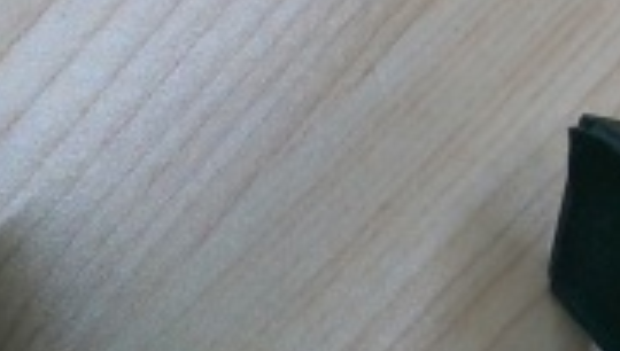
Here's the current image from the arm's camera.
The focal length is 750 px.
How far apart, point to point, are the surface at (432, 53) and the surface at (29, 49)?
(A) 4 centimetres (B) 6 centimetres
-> B
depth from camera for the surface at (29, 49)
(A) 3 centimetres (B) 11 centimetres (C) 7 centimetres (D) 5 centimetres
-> B
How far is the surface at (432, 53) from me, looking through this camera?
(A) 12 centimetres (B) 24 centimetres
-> A
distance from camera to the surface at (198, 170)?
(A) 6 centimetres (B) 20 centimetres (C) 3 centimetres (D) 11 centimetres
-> D
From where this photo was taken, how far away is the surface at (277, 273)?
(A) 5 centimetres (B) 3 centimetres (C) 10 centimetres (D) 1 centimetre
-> C
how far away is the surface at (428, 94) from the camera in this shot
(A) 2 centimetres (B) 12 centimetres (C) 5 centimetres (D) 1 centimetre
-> B
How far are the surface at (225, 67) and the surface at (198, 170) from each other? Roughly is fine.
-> 2 centimetres.
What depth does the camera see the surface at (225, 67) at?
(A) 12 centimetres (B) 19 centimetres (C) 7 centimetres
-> A
